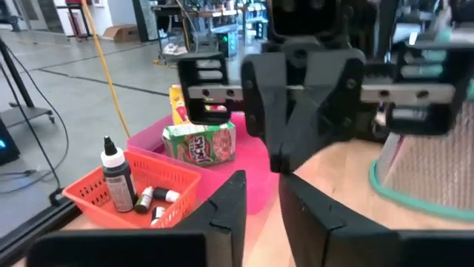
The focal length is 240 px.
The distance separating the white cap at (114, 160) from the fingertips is 0.272 m.
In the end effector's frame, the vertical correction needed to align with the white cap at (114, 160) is 0.083 m down.
